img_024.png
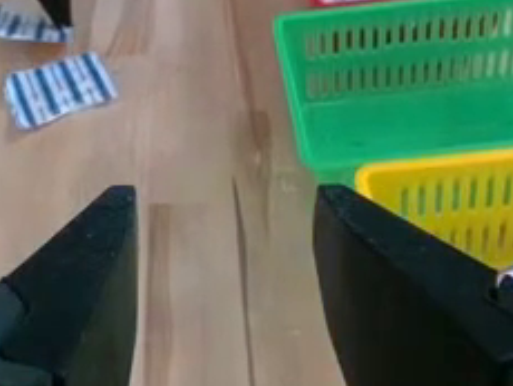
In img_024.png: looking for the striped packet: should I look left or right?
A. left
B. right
A
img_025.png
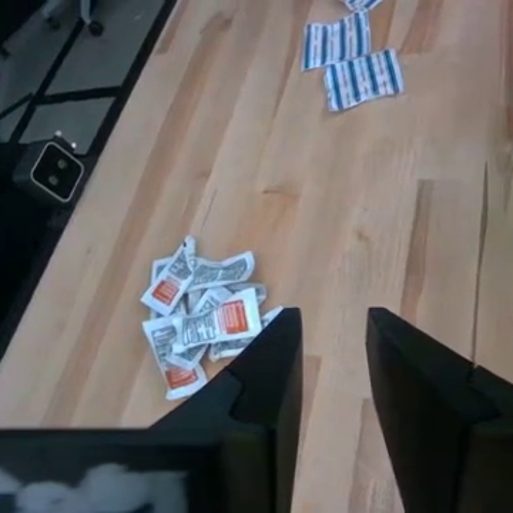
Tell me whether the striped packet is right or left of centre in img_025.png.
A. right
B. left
A
